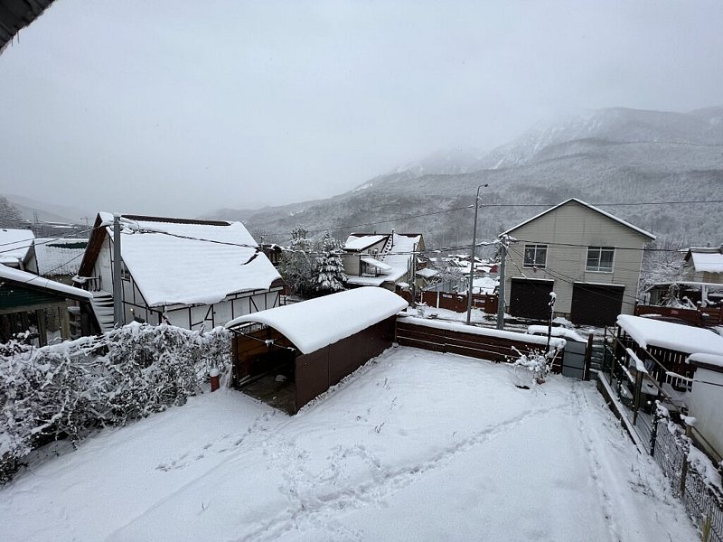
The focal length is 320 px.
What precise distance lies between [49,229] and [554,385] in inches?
2599

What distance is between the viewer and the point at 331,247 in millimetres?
30609

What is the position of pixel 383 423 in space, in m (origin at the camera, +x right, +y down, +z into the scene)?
(0.55, 3.77, 7.90)

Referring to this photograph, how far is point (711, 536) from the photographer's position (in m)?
4.54

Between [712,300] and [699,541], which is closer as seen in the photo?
[699,541]

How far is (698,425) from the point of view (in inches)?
312

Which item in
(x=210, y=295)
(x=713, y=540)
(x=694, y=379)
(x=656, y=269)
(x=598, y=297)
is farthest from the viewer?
(x=656, y=269)

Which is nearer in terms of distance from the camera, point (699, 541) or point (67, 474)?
point (699, 541)

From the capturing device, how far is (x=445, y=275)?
140 feet

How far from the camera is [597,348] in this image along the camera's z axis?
1148cm

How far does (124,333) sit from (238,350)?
312 cm

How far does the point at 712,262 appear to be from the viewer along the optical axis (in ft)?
92.2

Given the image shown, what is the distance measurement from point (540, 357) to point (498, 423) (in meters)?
4.09

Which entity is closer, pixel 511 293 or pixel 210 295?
pixel 210 295

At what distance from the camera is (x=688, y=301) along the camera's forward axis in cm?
2630

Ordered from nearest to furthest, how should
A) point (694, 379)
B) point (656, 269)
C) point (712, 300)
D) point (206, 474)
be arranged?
point (206, 474), point (694, 379), point (712, 300), point (656, 269)

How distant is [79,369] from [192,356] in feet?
8.21

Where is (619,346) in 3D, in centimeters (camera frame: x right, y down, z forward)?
(859, 251, 1062)

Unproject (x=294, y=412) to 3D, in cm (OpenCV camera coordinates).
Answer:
(-182, 382, 863)

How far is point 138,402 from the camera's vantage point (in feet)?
26.0

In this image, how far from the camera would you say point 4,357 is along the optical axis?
5.96 metres

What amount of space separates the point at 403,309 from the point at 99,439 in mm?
10406

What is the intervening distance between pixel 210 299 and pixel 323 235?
15.8m
